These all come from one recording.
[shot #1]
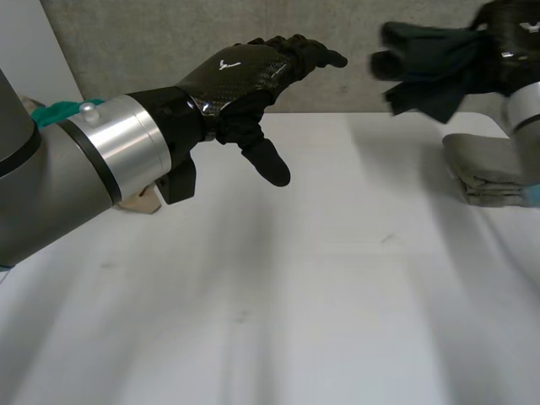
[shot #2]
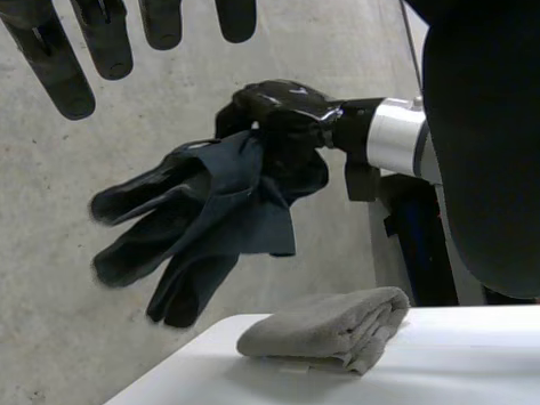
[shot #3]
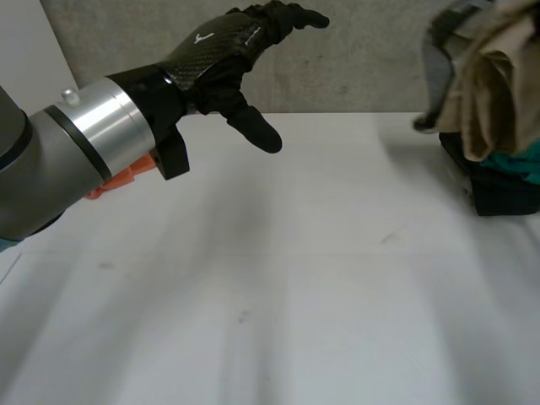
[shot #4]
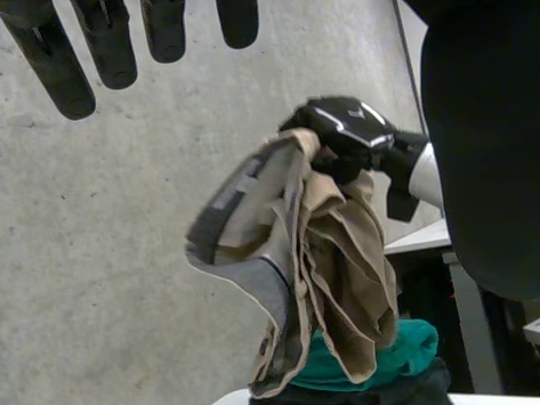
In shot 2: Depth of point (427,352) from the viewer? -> I'd estimate 609 mm.
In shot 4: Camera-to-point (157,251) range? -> Around 852 mm.
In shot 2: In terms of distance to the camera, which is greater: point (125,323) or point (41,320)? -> Point (125,323) lies farther out.
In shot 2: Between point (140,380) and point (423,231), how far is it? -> Estimated: 1432 mm.
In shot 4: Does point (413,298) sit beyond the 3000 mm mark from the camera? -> Nope
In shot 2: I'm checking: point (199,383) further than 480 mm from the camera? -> Yep
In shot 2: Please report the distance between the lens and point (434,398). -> 508 mm or so.
